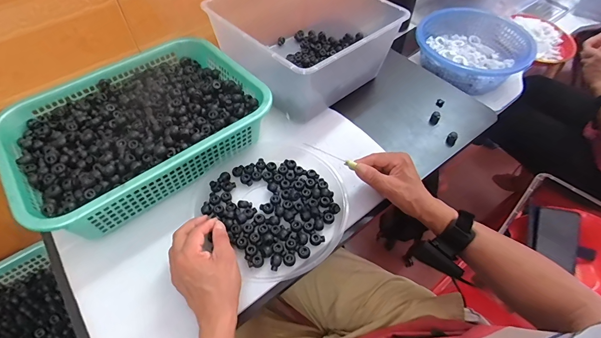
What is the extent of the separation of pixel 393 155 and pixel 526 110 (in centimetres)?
71.5

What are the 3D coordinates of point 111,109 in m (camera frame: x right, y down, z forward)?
(-0.330, -0.103, 0.571)

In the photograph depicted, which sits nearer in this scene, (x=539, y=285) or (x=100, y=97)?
(x=539, y=285)

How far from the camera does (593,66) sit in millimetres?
885

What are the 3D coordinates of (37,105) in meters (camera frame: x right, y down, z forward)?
(-0.446, -0.108, 0.556)

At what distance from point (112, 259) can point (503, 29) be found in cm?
107.8

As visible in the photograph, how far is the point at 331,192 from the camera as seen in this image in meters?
0.535

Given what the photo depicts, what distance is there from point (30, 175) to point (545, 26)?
1407mm

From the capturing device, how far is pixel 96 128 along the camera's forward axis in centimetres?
54.1

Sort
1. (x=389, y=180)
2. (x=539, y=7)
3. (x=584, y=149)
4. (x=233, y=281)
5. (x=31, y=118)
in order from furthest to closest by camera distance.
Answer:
(x=539, y=7) → (x=584, y=149) → (x=31, y=118) → (x=389, y=180) → (x=233, y=281)

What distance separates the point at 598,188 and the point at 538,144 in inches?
8.12

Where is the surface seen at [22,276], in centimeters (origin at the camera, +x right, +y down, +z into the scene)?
(-52.5, 20.4, 61.7)

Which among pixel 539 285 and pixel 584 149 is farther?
pixel 584 149

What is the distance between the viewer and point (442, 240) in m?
0.496

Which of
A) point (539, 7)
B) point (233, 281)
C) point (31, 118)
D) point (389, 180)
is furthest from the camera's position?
point (539, 7)

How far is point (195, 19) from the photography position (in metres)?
0.665

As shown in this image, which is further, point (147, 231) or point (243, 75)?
point (243, 75)

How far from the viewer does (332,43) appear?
76.8 centimetres

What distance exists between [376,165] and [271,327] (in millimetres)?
352

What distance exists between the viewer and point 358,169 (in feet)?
1.600

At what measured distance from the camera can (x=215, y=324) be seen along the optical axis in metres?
0.377

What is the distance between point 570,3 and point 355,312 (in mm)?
1436

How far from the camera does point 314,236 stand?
48.5cm
